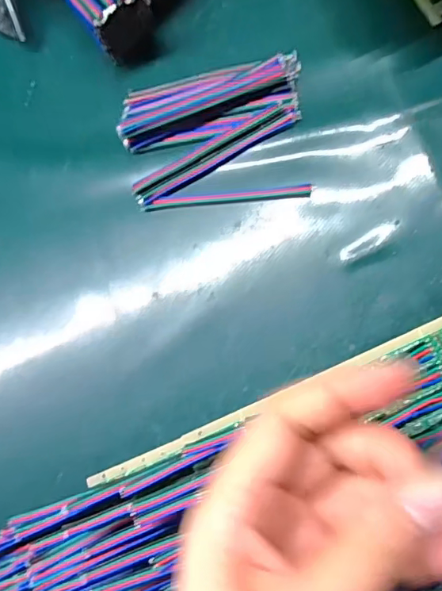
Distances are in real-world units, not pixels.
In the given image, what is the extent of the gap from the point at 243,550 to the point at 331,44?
27.5 centimetres

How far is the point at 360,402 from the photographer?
0.514 feet

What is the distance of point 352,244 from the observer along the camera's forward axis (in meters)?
0.265

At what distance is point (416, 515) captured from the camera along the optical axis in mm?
135

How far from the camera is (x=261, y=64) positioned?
0.942 ft

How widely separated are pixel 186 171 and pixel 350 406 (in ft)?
0.608

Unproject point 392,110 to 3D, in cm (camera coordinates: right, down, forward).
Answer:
(9.6, -10.1, 28.0)

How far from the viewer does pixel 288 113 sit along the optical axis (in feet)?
0.944

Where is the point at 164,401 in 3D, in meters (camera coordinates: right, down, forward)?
(-0.030, 0.059, 0.272)

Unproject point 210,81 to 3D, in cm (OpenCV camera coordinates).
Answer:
(-0.4, -11.7, 29.3)

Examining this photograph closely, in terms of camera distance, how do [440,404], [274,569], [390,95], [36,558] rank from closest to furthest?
[274,569], [440,404], [36,558], [390,95]

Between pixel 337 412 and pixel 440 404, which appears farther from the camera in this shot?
pixel 440 404

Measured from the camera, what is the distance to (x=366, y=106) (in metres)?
0.284

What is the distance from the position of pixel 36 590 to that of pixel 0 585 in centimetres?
2.1

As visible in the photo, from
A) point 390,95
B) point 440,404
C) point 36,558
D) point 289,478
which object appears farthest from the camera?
point 390,95

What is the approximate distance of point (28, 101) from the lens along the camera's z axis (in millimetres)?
336

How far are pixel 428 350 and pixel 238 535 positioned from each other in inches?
5.36

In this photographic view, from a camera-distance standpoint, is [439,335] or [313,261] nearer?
[439,335]

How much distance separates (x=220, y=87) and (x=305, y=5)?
72 millimetres

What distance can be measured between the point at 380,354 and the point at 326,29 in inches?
7.59

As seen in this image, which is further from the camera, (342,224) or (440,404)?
(342,224)

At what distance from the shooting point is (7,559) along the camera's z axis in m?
0.259

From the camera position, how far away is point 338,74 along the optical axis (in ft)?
0.962
